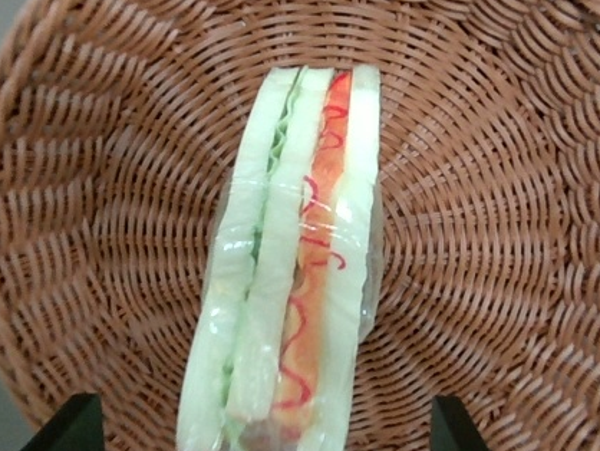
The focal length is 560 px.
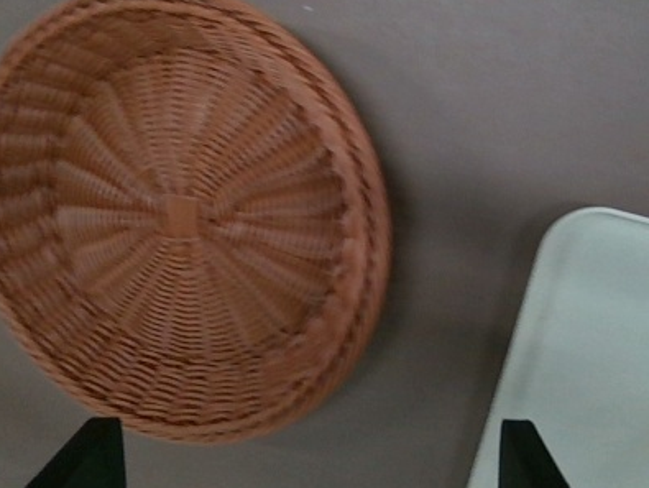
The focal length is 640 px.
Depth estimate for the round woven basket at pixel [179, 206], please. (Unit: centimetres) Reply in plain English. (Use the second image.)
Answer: Its depth is about 44.2 centimetres.
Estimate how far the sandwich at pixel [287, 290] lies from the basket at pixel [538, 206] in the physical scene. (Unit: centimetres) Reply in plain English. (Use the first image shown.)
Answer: I'd say 13.9 centimetres.
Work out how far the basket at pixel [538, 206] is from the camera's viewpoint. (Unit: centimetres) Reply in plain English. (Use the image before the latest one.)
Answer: Its depth is about 24.5 centimetres.
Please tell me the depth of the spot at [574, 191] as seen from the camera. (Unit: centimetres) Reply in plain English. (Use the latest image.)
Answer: It's about 37.4 centimetres away.
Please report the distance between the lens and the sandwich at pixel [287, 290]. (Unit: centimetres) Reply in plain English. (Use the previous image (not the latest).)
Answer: It's about 16.4 centimetres away.
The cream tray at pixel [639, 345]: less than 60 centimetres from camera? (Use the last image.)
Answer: yes
